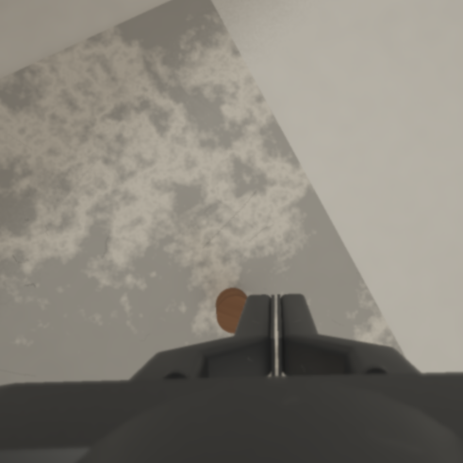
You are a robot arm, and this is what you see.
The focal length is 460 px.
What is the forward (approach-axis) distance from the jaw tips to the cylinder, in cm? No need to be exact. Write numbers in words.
Thirteen centimetres
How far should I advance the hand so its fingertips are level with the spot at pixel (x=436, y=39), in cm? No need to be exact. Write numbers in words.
Twenty-three centimetres
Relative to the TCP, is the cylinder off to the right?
No
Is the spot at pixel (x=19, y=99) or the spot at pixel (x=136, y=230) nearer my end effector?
The spot at pixel (x=136, y=230)
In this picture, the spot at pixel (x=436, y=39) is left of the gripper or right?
Right
